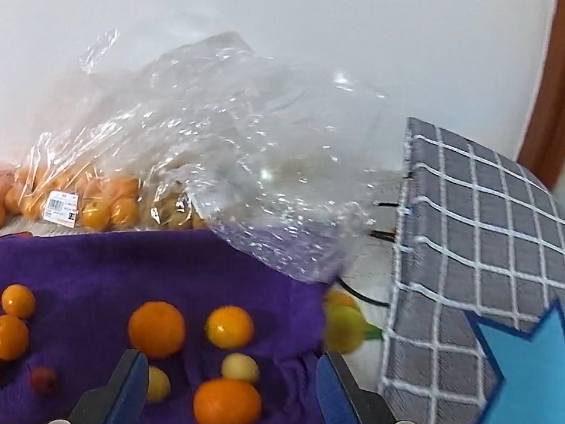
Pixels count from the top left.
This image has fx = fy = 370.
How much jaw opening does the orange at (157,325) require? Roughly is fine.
roughly 4 centimeters
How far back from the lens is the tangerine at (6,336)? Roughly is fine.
roughly 26 centimeters
